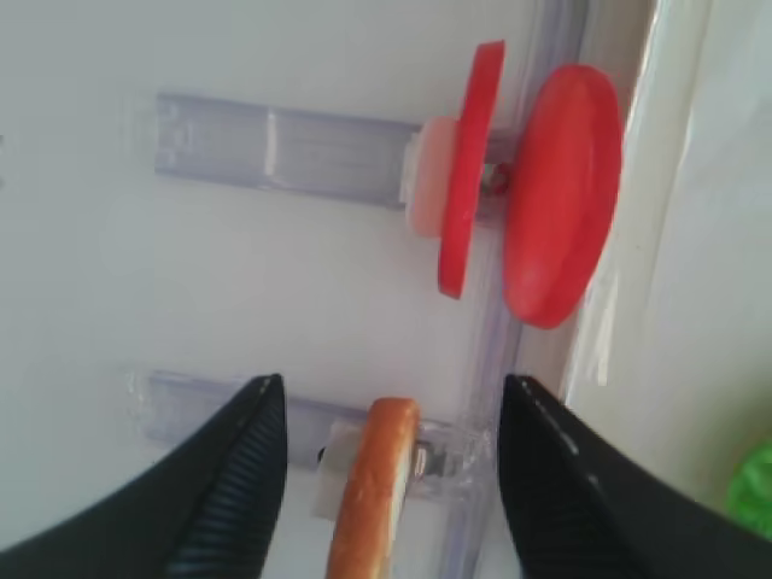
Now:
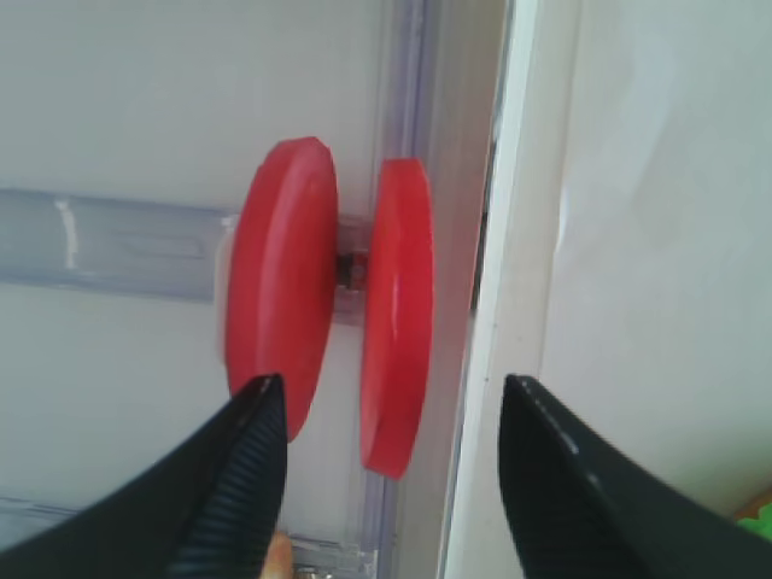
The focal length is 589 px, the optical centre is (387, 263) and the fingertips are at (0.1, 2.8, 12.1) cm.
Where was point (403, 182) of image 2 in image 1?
[591, 89]
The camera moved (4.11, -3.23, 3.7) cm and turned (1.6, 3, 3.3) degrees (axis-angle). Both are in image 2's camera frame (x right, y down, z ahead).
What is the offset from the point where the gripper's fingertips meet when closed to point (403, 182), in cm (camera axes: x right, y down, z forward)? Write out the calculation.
Same point in image 1: (591, 89)
Lens distortion: small
With the camera's turn undone = (591, 89) rotated by (-1.6, -3, -3.3) degrees = (546, 99)
Disparity in x = 546 − 403 = 143 px
Pixels from centre = 546 − 387 = 159 px
Depth = (focal length × move right − pixels from centre × move ahead) / disparity = (589 × 4.11 − 159 × 3.7) / 143 = (2420.79 − 588.3) / 143 = 1832.49 / 143 = 12.8 cm
Right of the camera = (x − centre x) × depth / focal length = (403 − 387) × 12.8 / 589 = 0.3 cm
Down from the camera = (y − centre y) × depth / focal length = (182 − 263) × 12.8 / 589 = -1.8 cm
From the fingertips = (right, down, depth) − fingertips = (0.3, -1.8, 12.8) − (0.1, 2.8, 12.1) = (0.2, -4.6, 0.7) cm
Between the fingers? no
